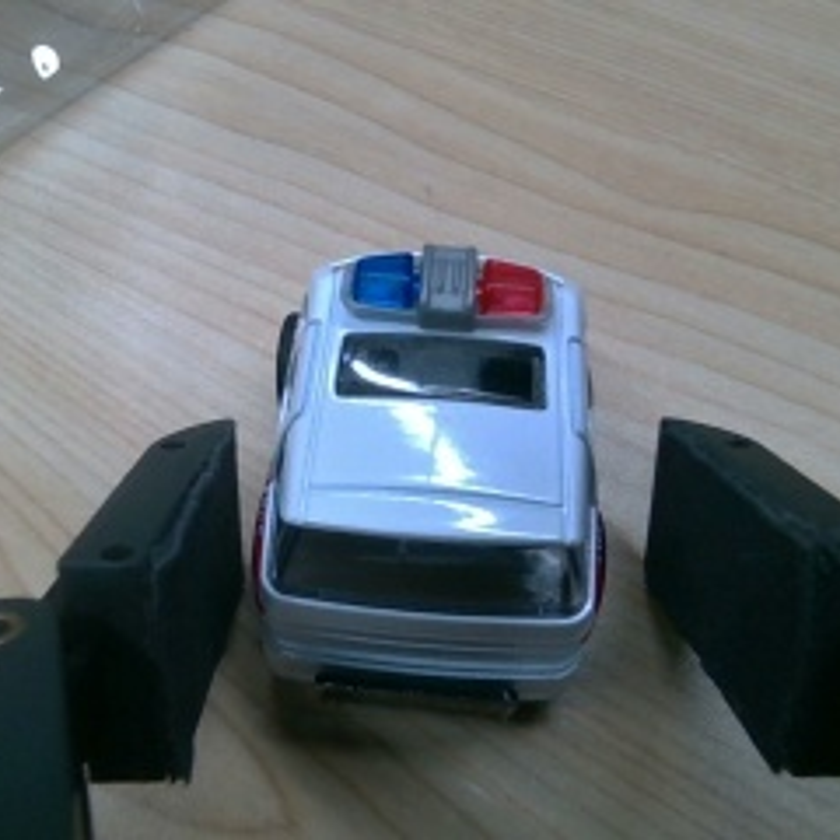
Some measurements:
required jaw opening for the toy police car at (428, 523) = 33 mm
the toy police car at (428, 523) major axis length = 53 mm
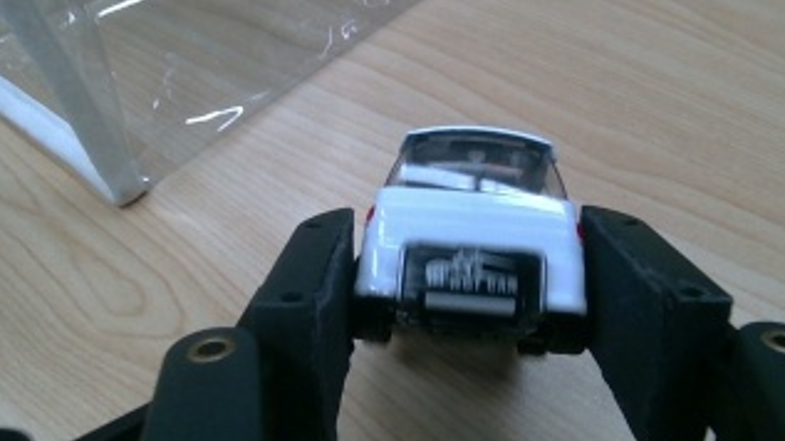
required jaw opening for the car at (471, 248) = 38 mm
